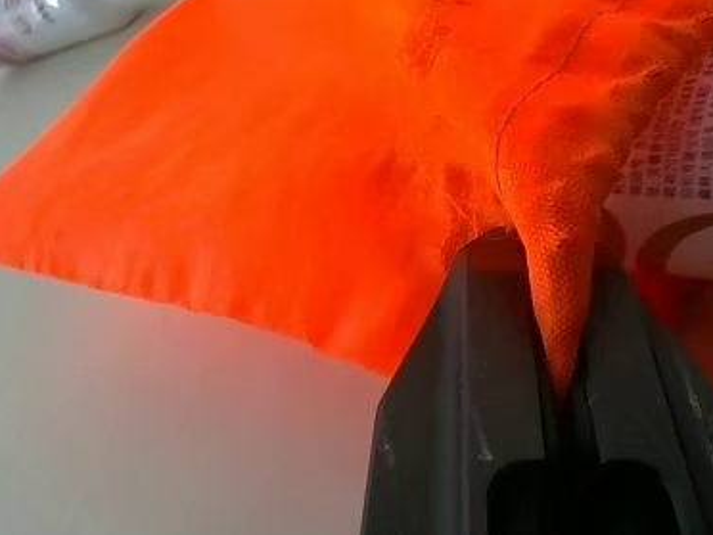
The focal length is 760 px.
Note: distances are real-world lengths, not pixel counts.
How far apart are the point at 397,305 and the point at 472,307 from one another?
0.049 m

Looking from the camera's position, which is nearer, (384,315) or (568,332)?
(568,332)

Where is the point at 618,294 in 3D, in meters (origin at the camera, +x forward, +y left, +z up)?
(0.077, -0.027, -0.003)

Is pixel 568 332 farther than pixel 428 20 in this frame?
No

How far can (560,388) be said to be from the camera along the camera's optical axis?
6.9 cm

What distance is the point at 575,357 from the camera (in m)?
0.069

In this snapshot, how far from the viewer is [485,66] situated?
10.6 centimetres

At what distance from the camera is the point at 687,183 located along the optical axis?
3.87 inches

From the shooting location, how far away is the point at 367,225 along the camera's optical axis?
0.124 metres

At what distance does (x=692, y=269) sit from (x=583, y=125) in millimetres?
33

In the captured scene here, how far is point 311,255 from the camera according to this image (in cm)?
13.0

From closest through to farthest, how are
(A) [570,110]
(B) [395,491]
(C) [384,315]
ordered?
(B) [395,491] → (A) [570,110] → (C) [384,315]

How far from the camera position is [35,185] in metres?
0.204

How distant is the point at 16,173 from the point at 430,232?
14.4 centimetres

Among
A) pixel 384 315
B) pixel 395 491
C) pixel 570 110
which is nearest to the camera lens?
pixel 395 491

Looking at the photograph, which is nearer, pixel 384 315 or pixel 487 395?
pixel 487 395

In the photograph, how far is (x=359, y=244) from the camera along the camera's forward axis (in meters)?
0.125

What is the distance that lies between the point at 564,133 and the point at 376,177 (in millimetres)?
42

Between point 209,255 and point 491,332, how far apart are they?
0.082 meters

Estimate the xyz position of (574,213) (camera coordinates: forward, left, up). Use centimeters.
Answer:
(7.7, -2.2, 0.6)

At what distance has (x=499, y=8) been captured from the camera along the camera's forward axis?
0.391ft

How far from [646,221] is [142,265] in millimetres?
102

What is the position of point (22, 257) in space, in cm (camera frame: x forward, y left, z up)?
(19.7, 8.1, 0.3)
